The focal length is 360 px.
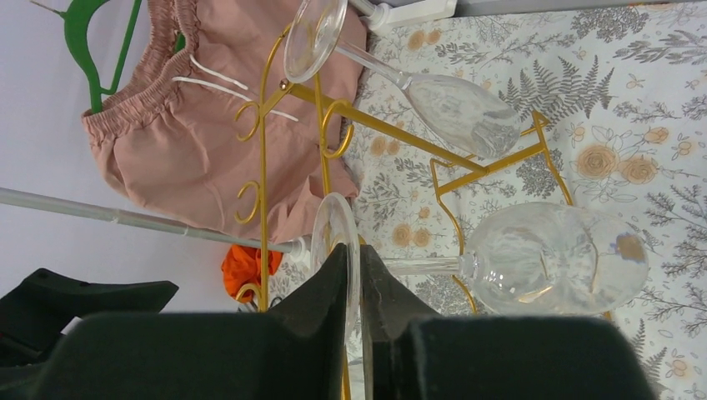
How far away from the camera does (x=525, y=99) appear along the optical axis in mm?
479

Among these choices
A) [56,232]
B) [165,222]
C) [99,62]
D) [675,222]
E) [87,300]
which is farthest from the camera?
[56,232]

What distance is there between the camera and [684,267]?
0.333 m

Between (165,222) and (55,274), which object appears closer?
(55,274)

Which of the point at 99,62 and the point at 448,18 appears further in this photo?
the point at 448,18

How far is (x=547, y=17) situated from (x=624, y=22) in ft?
0.314

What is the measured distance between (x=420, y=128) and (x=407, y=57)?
0.504ft

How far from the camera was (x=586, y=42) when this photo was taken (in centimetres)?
43.6

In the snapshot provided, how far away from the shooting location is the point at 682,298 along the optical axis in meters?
0.330

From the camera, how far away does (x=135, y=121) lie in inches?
19.49

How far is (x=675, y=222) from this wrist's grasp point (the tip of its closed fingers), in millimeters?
364

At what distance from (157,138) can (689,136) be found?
2.073 feet

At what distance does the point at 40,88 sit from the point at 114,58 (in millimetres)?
209

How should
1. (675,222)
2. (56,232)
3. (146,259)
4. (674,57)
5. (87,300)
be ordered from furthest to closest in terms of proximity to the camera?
(146,259), (56,232), (674,57), (675,222), (87,300)

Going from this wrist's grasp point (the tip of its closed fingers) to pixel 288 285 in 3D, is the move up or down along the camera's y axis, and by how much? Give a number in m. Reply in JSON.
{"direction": "down", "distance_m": 0.160}

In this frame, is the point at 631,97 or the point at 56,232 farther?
the point at 56,232

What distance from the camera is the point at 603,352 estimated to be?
1.21 inches

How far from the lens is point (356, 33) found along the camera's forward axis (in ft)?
2.272

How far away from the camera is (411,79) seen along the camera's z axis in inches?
10.78

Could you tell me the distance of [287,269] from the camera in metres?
0.813

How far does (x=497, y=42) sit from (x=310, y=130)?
0.340 m

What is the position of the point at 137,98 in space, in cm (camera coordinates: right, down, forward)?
(-30.0, -14.4, 48.7)

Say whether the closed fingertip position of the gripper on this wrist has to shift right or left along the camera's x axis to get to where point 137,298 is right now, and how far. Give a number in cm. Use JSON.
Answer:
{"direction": "left", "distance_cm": 19.4}

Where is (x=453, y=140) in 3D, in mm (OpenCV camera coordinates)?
(86, -56, 319)

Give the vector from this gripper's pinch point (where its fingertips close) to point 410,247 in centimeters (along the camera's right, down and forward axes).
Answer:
(8.6, 5.1, 42.2)

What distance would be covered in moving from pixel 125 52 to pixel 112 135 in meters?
0.115

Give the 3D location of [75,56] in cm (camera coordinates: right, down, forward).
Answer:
(-35.8, -18.8, 45.4)
